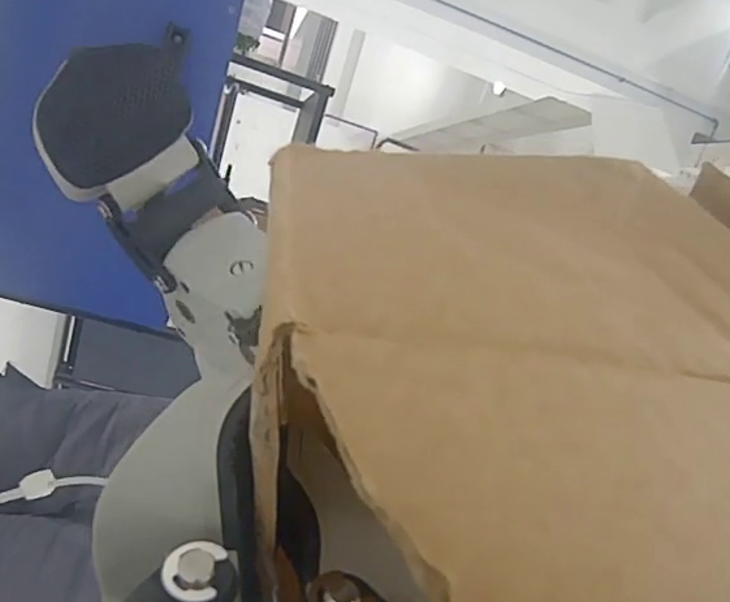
The point at (502, 1) — depth? Answer in centimeters. -> 695 cm
How far back from the lens is the point at (640, 125)? Answer in centimeters. -> 742 cm
How long would a straight line from the point at (197, 260) to the point at (72, 33) be? Answer in centimeters. -> 44 cm
Would you say the point at (452, 33) is behind the point at (197, 260), depth-wise, from the camera's view? Write 1 for yes and 0 for no. -> 1
Determine whether the point at (211, 103) is located at a distance greater than 34 cm from the camera. Write 1 for yes and 0 for no. -> 1
Please identify which of the point at (186, 276) and the point at (72, 33) is nearest the camera. -> The point at (186, 276)
